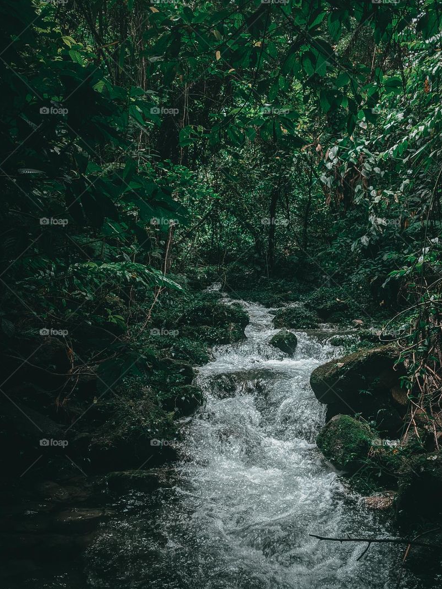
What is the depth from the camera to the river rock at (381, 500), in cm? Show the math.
Edges: (363, 503), (396, 494)
Physical size across the view ≈ 38.1 cm
Size in the image = √((396 - 363)² + (503 - 494)²) = 34 px
Focal length ≈ 410 px
Distance = focal length · physical size / size in the image = 410 · 38.1 / 34 = 459.4 cm
